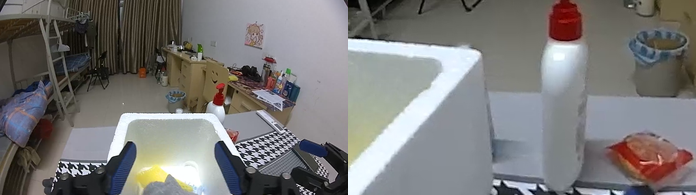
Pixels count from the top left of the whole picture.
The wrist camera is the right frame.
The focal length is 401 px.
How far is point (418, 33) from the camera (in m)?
2.707
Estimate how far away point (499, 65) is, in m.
2.189
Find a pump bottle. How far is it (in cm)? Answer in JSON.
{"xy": [564, 104], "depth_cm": 31.8}
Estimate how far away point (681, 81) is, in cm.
182.2
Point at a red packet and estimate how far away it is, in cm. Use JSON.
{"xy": [649, 153], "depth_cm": 35.9}
